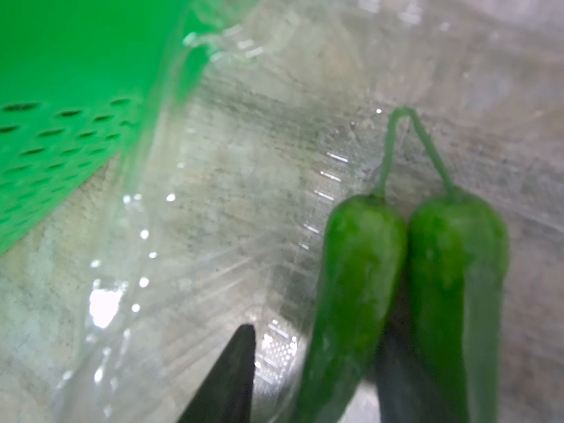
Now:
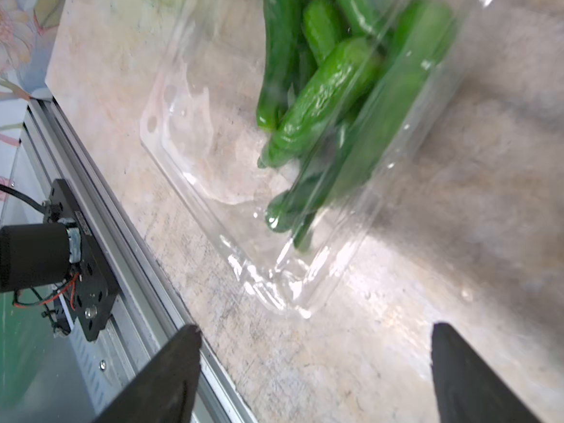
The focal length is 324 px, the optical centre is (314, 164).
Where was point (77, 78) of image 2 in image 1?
out of view
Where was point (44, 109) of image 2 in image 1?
out of view
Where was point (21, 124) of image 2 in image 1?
out of view
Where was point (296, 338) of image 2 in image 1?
out of view
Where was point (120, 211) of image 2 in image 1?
out of view
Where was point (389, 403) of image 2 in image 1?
out of view
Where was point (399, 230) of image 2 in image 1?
out of view
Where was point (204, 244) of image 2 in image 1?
out of view
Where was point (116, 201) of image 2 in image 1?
out of view
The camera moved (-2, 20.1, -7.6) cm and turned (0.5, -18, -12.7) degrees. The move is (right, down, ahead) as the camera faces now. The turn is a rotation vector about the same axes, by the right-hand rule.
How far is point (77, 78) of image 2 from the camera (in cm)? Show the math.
Match in image 1: out of view, so can't triangulate
Depth by eye ~ 41.3 cm
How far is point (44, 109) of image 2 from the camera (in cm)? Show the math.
Match in image 1: out of view, so can't triangulate
Depth by eye ~ 51.2 cm
